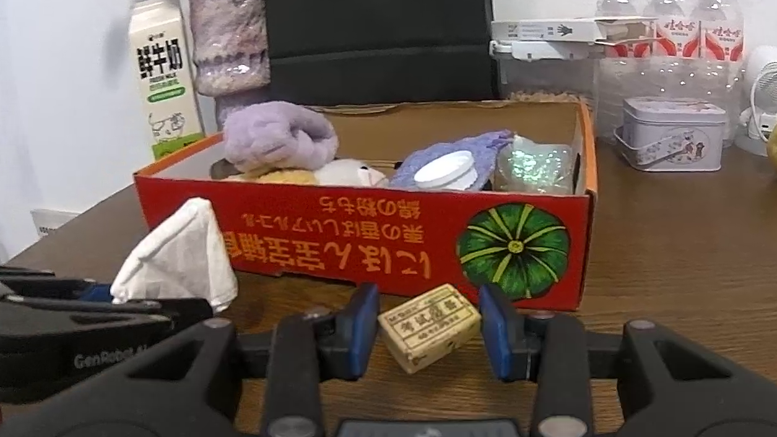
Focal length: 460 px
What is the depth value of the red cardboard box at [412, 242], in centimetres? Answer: About 24.7 cm
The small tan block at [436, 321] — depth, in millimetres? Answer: About 137 mm
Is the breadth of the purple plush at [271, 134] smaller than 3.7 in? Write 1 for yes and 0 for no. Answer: 1
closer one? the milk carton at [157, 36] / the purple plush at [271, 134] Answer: The purple plush
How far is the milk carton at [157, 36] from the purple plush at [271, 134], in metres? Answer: About 0.326 m
